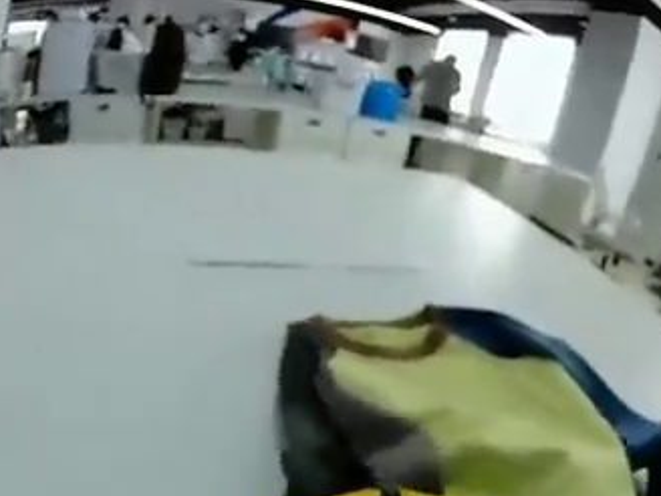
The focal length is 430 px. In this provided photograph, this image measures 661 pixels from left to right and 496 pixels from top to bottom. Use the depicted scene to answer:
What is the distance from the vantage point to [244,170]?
867 mm

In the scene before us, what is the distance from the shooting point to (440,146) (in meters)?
2.961

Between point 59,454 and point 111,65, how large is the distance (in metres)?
2.286

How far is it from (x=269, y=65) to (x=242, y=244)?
5232 mm

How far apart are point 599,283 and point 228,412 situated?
2.215ft

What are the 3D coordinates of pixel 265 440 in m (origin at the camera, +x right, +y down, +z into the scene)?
(-0.045, 0.121, 0.254)

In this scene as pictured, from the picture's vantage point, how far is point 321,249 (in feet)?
1.819

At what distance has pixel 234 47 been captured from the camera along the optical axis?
5405mm

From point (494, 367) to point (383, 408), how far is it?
0.137m

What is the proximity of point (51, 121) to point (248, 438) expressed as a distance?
2593mm

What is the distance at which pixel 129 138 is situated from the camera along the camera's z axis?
2.051m

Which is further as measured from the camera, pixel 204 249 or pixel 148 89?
pixel 148 89

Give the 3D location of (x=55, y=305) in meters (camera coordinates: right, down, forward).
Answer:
(-0.262, 0.042, 0.342)

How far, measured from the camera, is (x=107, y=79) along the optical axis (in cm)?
195.4

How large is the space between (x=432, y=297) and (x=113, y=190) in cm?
53.1

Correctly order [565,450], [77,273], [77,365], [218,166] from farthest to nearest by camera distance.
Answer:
[218,166] → [77,273] → [77,365] → [565,450]

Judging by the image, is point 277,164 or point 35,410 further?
point 277,164

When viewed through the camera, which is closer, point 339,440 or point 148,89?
point 339,440

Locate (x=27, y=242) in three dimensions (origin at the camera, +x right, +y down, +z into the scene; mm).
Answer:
(-384, -23, 442)

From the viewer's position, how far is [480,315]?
0.416m

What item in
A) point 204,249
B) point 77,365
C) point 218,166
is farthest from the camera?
point 218,166

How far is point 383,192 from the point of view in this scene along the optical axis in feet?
2.925

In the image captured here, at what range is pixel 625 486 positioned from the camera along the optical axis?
17.7 centimetres
